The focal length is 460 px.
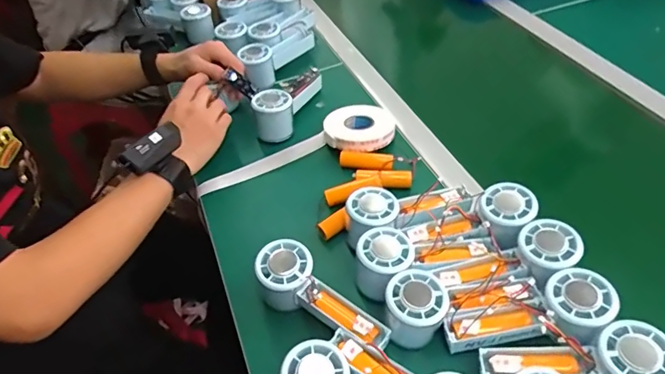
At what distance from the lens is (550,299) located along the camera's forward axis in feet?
1.366

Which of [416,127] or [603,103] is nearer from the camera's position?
[416,127]

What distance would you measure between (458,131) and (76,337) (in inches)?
60.95

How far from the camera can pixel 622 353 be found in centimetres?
37.4

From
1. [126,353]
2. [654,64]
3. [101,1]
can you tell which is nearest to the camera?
[126,353]

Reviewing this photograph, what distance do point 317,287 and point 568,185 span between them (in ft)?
4.791

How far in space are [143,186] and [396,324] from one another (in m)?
0.319

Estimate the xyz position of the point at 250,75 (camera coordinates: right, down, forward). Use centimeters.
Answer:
(-13.1, -17.8, 72.8)

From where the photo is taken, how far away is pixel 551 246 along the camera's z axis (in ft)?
1.472

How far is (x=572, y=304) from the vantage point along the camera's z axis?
40.6 cm

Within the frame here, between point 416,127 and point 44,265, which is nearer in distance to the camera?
point 44,265

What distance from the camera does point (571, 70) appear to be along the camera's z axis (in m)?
1.441

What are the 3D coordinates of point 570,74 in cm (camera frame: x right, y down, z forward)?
(75.8, -35.9, 145.3)

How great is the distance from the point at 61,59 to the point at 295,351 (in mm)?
609

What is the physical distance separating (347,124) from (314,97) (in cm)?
10.6

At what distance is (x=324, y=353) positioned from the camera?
396mm

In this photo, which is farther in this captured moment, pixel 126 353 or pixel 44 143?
pixel 44 143

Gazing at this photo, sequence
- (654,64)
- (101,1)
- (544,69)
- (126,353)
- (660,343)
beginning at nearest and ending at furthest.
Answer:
(660,343) < (126,353) < (654,64) < (101,1) < (544,69)

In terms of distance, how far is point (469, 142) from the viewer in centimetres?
178.5

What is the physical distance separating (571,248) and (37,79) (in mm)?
759

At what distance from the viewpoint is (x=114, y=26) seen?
47.58 inches

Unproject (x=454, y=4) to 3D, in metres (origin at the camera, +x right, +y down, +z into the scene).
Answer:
(0.356, -0.533, 1.334)

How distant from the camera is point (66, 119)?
51.66 inches
